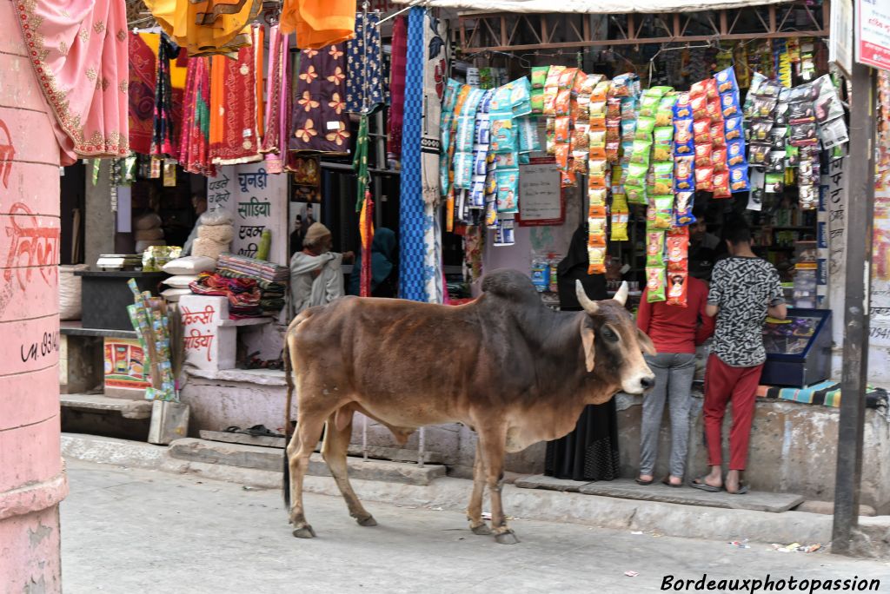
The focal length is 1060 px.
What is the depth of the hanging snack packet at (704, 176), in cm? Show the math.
Opposite edges: (707, 163), (707, 191)
Physical size: about 19.6 cm
Apparent size = 191 - 163 = 28 px
Distance = focal length * physical size / apparent size = 1060 * 19.6 / 28 = 742.0 cm
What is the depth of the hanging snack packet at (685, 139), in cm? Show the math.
Opposite edges: (682, 119), (684, 154)
Physical size: about 24.3 cm
Apparent size = sqrt((684 - 682)^2 + (154 - 119)^2) = 35 px
Distance = focal length * physical size / apparent size = 1060 * 24.3 / 35 = 735.9 cm
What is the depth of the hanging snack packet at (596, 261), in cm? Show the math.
Opposite edges: (596, 246), (596, 273)
Physical size: about 19.7 cm
Apparent size = 273 - 246 = 27 px
Distance = focal length * physical size / apparent size = 1060 * 19.7 / 27 = 773.4 cm
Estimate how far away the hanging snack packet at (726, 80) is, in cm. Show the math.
Opposite edges: (731, 66), (738, 92)
Physical size: about 17.9 cm
Apparent size = sqrt((738 - 731)^2 + (92 - 66)^2) = 27 px
Distance = focal length * physical size / apparent size = 1060 * 17.9 / 27 = 702.7 cm
